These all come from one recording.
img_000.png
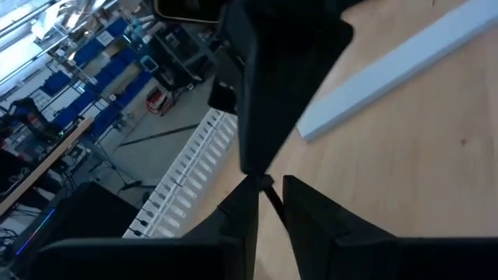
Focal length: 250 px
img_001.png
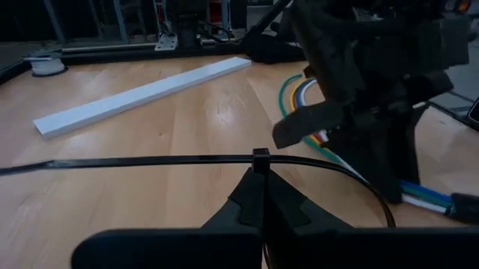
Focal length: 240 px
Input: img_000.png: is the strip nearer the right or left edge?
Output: right
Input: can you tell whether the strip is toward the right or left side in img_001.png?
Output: left
